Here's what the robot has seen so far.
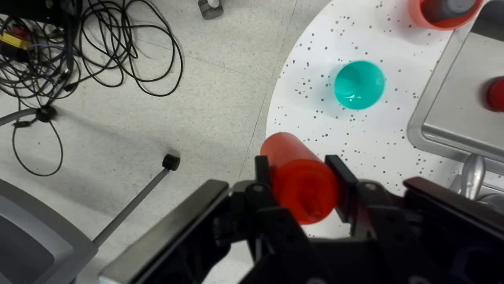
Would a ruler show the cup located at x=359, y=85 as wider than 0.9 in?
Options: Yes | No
Yes
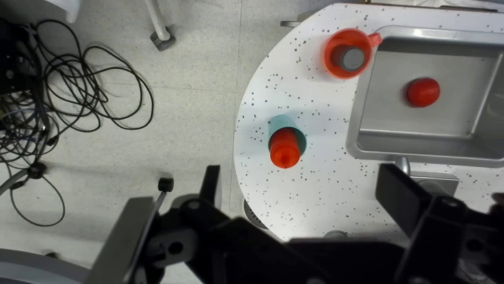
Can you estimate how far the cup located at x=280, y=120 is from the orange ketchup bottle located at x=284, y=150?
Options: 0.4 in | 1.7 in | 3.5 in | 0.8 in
3.5 in
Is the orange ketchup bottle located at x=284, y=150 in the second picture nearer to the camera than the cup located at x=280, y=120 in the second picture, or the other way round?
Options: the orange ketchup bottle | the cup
the orange ketchup bottle
